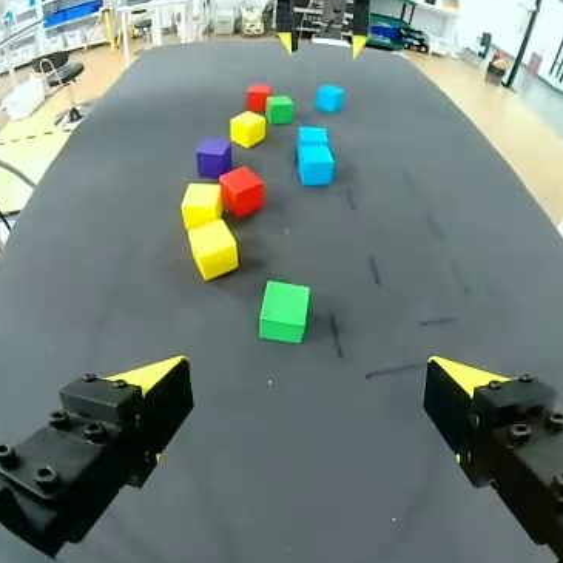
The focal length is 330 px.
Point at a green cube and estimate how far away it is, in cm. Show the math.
Location: (287, 301)
Edge pixels: (279, 340), (288, 285)
Span in the image = sqrt((288 - 279)^2 + (340 - 285)^2) = 56 px
Actual span: about 3.8 cm
Distance from the camera = focal length * actual span / span in the image = 330 * 3.8 / 56 = 22.4 cm
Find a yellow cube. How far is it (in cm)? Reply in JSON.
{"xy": [212, 242], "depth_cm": 23.4}
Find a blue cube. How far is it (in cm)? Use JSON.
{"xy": [329, 96], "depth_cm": 44.2}
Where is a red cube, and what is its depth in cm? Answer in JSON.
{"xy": [242, 190], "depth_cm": 27.7}
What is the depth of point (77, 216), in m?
0.269
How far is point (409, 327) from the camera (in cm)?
24.5
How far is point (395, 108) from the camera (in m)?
0.507
